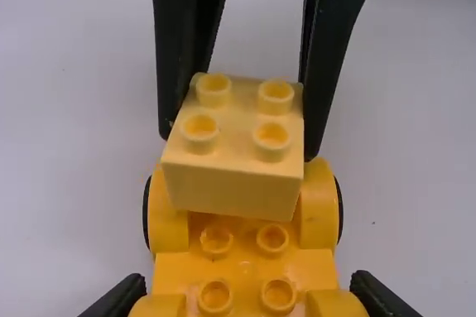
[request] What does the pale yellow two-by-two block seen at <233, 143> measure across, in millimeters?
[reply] 33 mm
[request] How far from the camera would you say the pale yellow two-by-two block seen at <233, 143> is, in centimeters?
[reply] 7.8 cm
